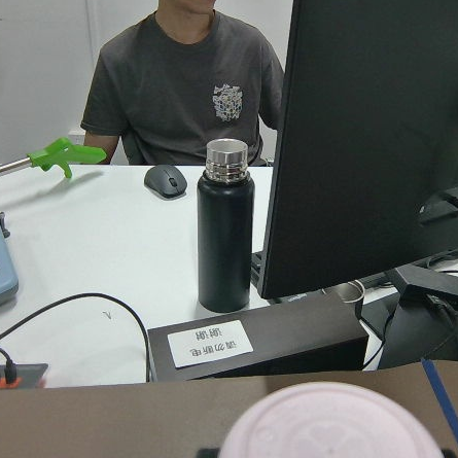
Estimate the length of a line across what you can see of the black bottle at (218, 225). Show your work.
Actual span ≈ 6.6 cm
Opposite edges: (198, 225), (251, 225)
Span in the image = 251 − 198 = 53 px
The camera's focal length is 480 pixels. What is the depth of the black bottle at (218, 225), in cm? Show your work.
Distance from the camera = focal length × actual span / span in the image = 480 × 6.6 / 53 = 59.8 cm
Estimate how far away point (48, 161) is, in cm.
85.5
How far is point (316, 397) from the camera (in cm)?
17.1
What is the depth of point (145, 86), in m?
1.203
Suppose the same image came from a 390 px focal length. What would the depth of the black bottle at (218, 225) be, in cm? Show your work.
Distance from the camera = focal length × actual span / span in the image = 390 × 6.6 / 53 = 48.6 cm
